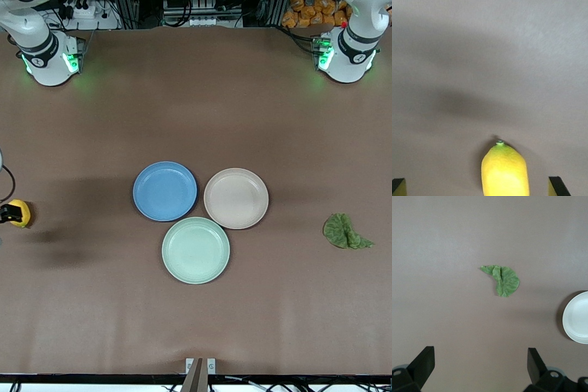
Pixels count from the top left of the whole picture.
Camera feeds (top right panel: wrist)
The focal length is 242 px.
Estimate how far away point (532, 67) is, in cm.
29.6
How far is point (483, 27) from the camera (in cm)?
28.8
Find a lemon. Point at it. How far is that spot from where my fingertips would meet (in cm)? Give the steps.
Where the fingertips would meet: at (477, 180), depth ~ 16.4 cm
Lemon: at (506, 179), depth ~ 26.9 cm
Forward = object depth - fingertip depth = 26.9 - 16.4 = 10.5 cm
Right of the fingertips ~ 2.5 cm
Down from the fingertips ~ 3.8 cm
Straight-line distance = sqrt(forward**2 + right**2 + down**2) = sqrt(10.5**2 + 2.5**2 + 3.8**2) = 11.4 cm
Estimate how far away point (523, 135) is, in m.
0.316
